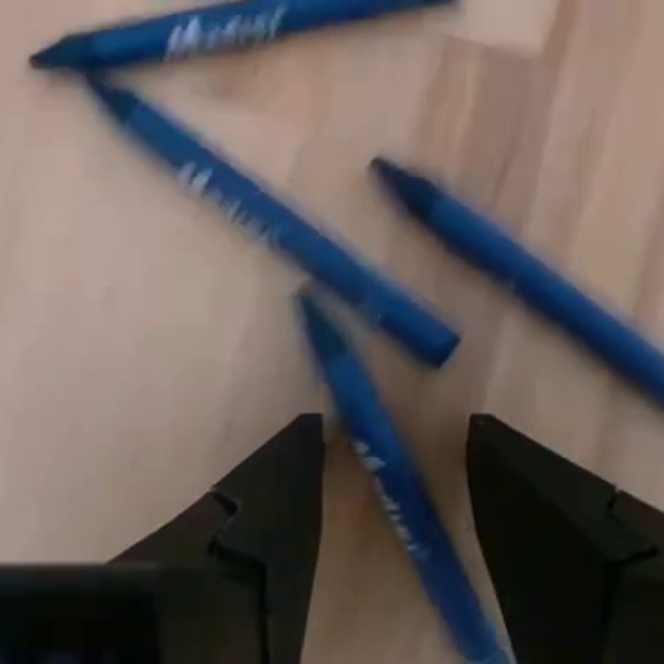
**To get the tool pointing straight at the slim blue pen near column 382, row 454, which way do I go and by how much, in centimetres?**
Left 0.4 cm, down 0.0 cm

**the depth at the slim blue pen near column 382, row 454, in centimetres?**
10.4 cm

